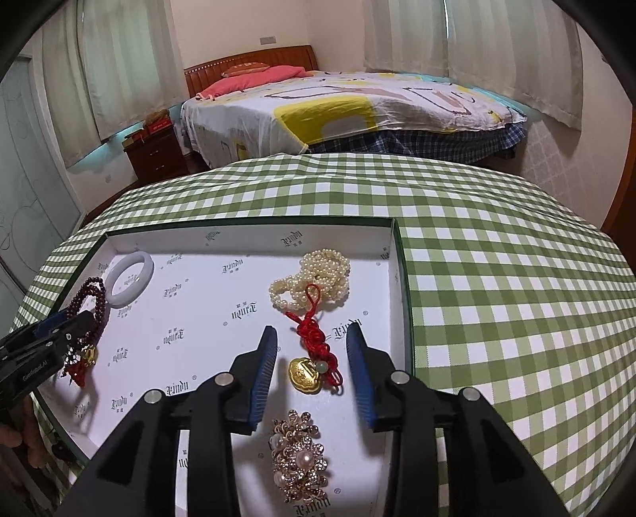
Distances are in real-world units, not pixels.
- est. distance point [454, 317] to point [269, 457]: 14.1 cm
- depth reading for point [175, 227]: 19.8 cm
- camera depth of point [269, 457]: 9.8 cm
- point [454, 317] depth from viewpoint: 14.0 cm
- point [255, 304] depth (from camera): 16.7 cm
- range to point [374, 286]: 16.3 cm
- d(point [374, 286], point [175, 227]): 18.0 cm
